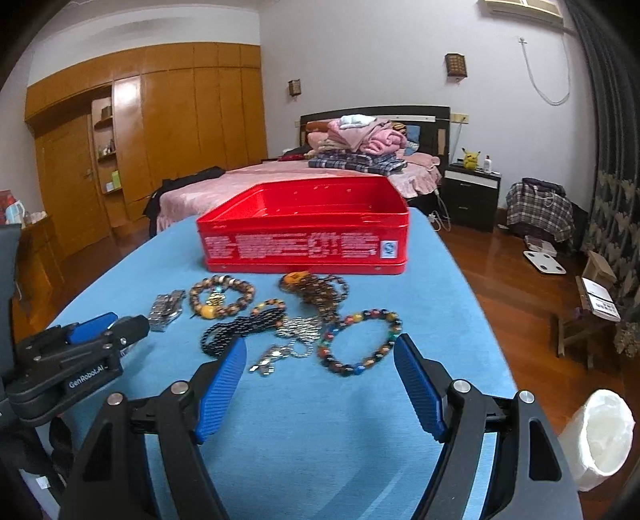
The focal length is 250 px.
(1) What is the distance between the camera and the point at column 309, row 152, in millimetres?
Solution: Roughly 2428 millimetres.
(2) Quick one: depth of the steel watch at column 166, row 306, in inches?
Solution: Looks like 8.2 inches.
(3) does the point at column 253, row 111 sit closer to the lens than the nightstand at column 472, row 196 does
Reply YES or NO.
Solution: NO
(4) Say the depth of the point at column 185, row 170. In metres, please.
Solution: Depth: 2.700 metres.
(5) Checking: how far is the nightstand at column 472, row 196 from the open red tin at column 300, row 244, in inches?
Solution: About 74.7 inches, straight-line.
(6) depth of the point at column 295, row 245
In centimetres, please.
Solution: Its depth is about 25.4 centimetres.
